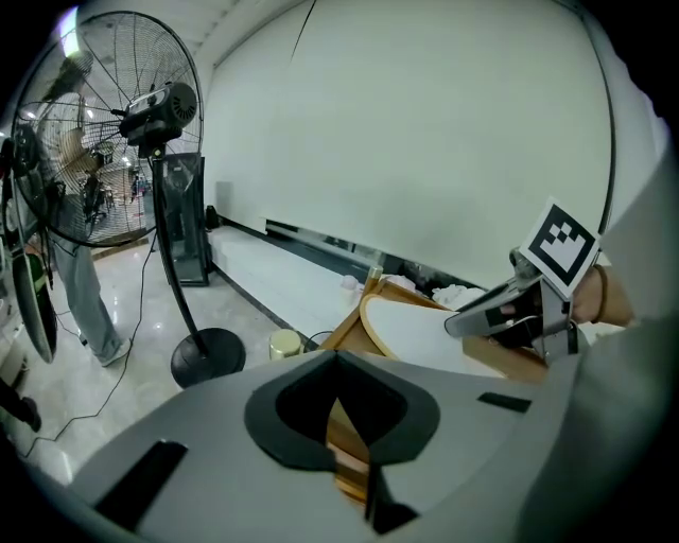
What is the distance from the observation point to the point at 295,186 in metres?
0.783

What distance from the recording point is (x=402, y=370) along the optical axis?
0.075 metres

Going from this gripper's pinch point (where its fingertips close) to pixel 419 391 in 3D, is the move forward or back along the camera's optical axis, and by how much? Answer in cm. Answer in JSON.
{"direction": "back", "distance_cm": 5.5}

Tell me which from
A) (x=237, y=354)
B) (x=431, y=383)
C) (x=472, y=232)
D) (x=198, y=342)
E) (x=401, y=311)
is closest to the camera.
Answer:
(x=431, y=383)

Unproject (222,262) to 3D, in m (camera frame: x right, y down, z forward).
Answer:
(-0.953, -0.094, 1.181)

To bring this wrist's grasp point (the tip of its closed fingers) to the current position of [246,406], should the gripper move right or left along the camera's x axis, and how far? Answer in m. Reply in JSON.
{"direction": "left", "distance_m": 0.042}

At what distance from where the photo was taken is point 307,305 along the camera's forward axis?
31.15 inches

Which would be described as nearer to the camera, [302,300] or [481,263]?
[481,263]

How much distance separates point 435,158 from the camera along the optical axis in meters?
0.457

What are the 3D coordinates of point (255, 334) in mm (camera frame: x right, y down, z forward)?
(-496, 378, 893)

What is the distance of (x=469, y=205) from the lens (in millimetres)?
463

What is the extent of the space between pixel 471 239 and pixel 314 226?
2.348 ft

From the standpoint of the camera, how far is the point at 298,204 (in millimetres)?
810

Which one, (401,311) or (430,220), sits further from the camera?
(430,220)

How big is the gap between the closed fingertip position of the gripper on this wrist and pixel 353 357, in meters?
0.018

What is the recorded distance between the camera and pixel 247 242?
1163mm

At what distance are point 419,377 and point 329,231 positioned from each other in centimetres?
76.2

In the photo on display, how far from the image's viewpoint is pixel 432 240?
57.7 cm

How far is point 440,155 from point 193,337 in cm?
128.7

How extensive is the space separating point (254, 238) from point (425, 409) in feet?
4.701

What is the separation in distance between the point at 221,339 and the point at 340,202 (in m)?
0.967

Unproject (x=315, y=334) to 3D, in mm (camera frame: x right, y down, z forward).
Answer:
(-107, 329, 824)

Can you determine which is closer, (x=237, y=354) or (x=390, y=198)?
(x=390, y=198)

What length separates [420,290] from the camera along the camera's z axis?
0.808 metres

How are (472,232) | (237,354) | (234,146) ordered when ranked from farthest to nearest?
1. (234,146)
2. (237,354)
3. (472,232)

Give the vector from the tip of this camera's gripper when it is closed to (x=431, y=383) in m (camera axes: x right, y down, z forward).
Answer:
(0.037, -0.001, -0.050)

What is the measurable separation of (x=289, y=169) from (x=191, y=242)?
99.2 cm
